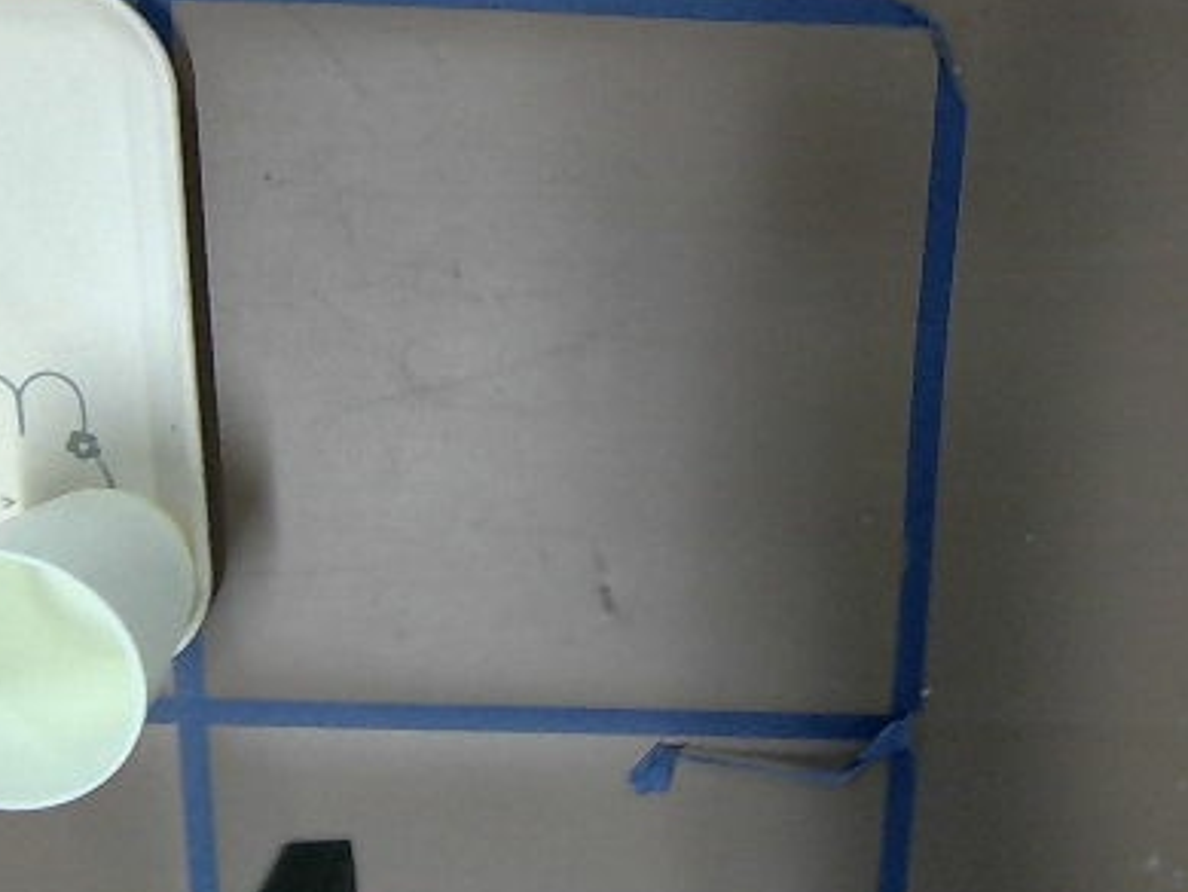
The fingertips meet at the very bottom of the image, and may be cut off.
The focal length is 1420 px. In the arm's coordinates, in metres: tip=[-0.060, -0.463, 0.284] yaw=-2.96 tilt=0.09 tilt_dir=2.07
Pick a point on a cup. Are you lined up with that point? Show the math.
Cup: pixel (16, 655)
Spot straight below the gripper: (711, 357)
Offset right in the image ~ -0.219 m
Offset up in the image ~ -0.085 m
Image right, in the arm's axes = (cos(yaw), sin(yaw)) = (cos(-2.96), sin(-2.96)) = (-0.984, -0.181)
Image up, in the arm's axes = (-sin(yaw), cos(yaw)) = (0.181, -0.984)
Move = offset right * image right + offset up * image up = -0.219 * (-0.984, -0.181) + (-0.085) * (0.181, -0.984) = (0.200, 0.123) m
Target = tip + move = (-0.060, -0.463) + (0.200, 0.123) = (0.140, -0.340) m
Distance to move = sqrt(0.200**2 + 0.123**2) = 0.235 m
Lined up (within 0.02 m)? 0.235 >= 0.02, so no
